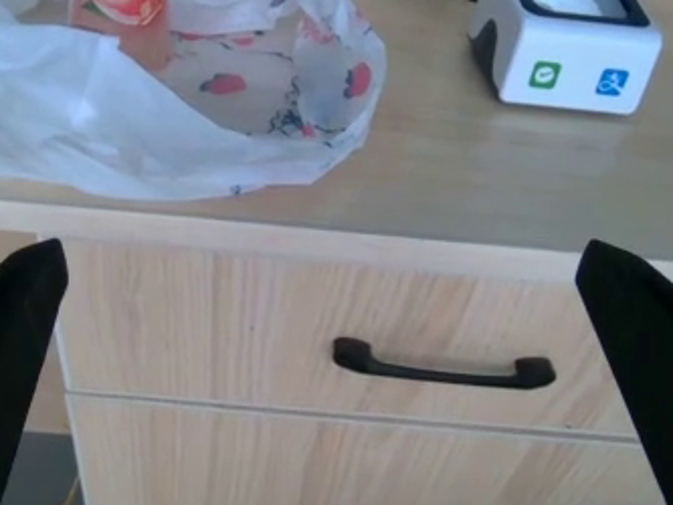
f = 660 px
### How much farther off is the surface at (492, 95) than the surface at (283, 237) in cm? Leave out the unit.
15.0

### How much farther off is the surface at (461, 45) than the surface at (477, 245) in cm? Leave out the unit.
18.3

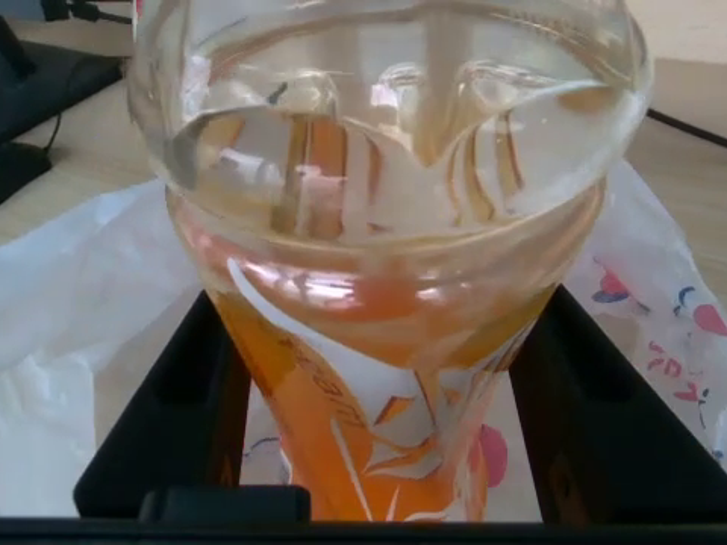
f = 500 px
### How much farther off is the surface at (515, 485) than the surface at (662, 448) in cm? Leave out the unit.
9.4

